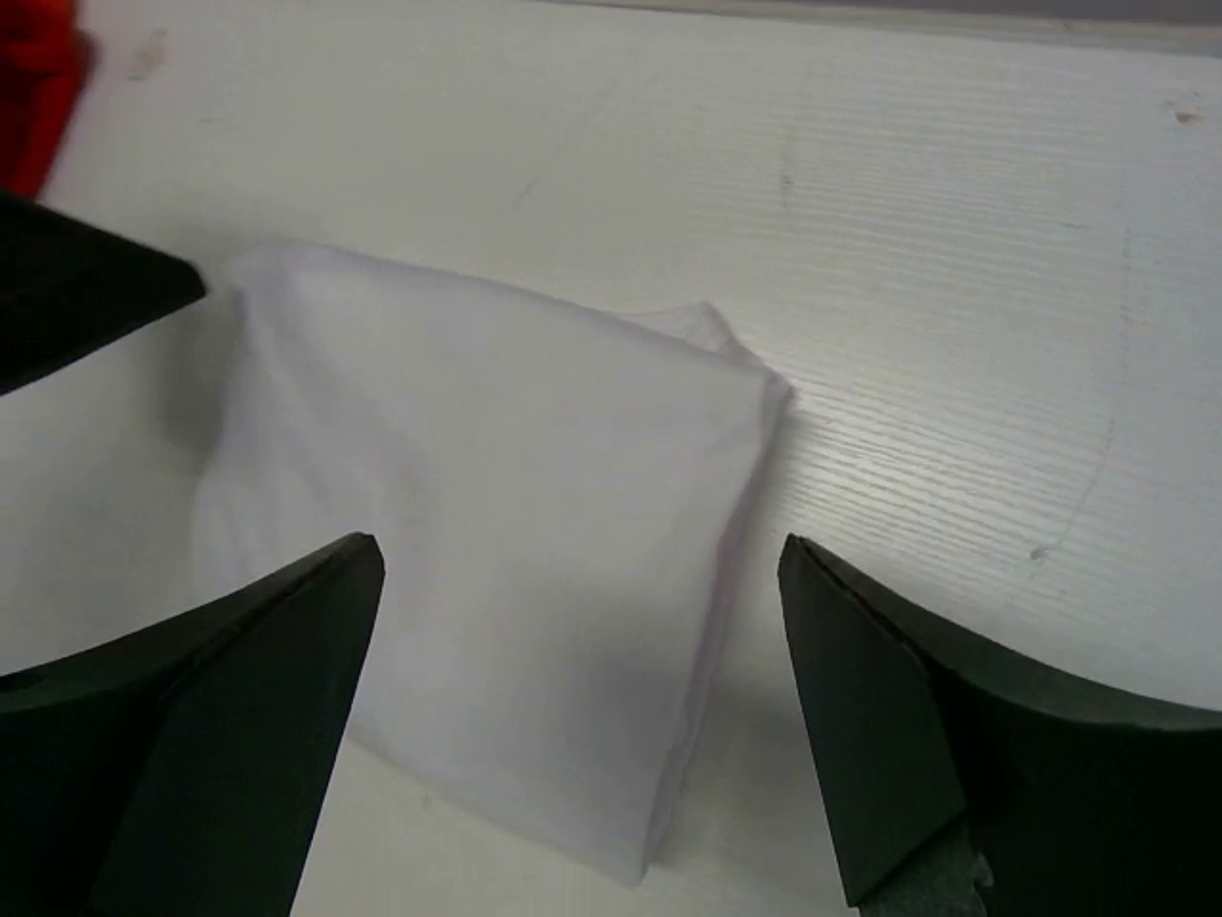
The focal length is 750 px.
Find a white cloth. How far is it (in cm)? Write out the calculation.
Position in the image: (548, 459)
Edges: (394, 761), (521, 291)
Apparent size = √((521 - 394)² + (761 - 291)²) = 487 px
Physical size ≈ 21.3 cm
Depth = focal length · physical size / apparent size = 750 · 21.3 / 487 = 32.8 cm
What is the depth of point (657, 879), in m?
0.28
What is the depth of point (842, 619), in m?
0.11
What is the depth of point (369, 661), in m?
0.34
